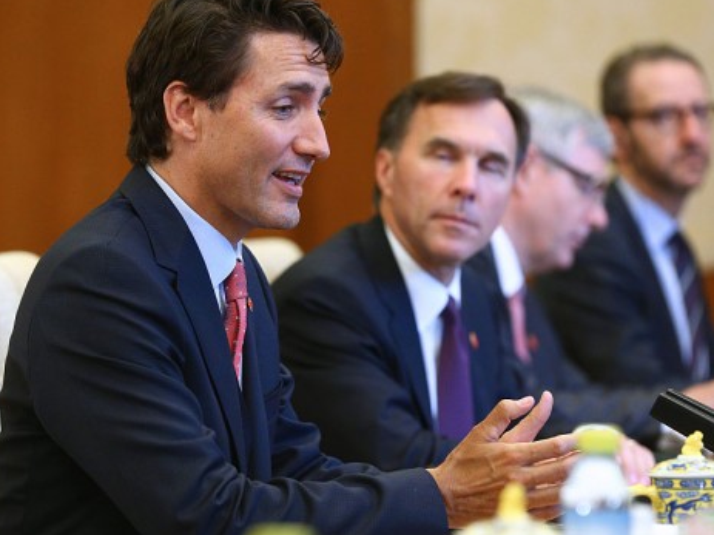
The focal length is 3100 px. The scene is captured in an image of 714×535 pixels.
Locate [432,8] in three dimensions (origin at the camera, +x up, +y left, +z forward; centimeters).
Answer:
(81, -24, 968)

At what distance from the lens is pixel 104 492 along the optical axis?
4.12 meters

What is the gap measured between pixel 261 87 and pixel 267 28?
0.34 ft

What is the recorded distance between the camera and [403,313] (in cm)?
619

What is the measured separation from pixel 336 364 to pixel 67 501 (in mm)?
1934

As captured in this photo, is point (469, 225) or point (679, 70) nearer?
point (469, 225)

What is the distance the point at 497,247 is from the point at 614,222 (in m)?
1.85

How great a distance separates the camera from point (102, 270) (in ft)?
13.3

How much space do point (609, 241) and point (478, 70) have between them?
0.76m

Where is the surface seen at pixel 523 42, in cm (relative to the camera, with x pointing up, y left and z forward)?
(73, -54, 1008)

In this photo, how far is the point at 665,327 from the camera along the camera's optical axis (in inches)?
375

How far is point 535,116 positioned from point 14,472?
475cm

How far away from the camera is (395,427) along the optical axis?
5.82 meters

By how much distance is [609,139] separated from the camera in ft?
29.7

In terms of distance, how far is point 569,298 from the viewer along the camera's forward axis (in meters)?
9.51

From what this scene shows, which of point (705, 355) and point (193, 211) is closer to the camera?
point (193, 211)

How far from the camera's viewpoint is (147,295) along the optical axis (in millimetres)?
4072

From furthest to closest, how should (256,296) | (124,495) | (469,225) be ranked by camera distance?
1. (469,225)
2. (256,296)
3. (124,495)

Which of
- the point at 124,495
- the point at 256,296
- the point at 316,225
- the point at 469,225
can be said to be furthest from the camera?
the point at 316,225

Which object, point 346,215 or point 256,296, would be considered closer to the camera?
point 256,296

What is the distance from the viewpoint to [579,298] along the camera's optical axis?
9460 mm

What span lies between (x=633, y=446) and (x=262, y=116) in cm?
172

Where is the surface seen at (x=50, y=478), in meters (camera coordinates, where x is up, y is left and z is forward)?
(-0.28, 0.41, 4.13)
